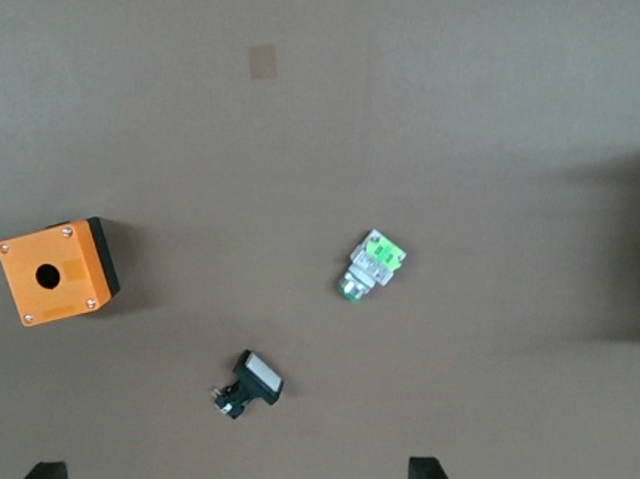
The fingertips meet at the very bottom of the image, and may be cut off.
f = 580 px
delta to the orange box at pixel <60, 270> (gripper frame) ... 17.5 cm left, 2.1 cm up, 32.5 cm forward
